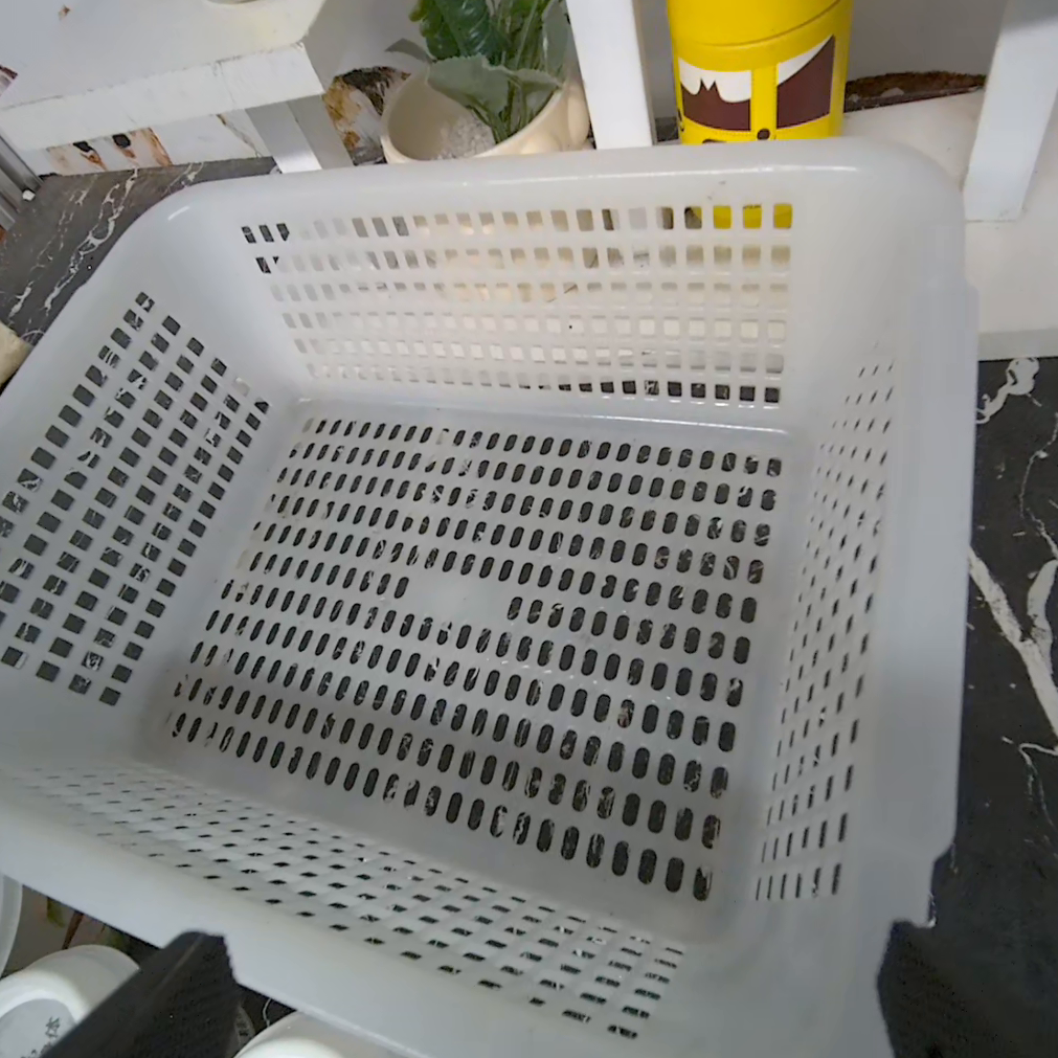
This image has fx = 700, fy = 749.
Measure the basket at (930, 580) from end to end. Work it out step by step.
Actual size ≈ 26.7 cm
Endpoints: (302, 1006), (684, 148)
Size in pixels = √((684 - 302)² + (1006 - 148)²) = 939 px
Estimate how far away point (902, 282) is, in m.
0.207
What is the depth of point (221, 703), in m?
0.319
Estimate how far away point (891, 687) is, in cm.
15.3
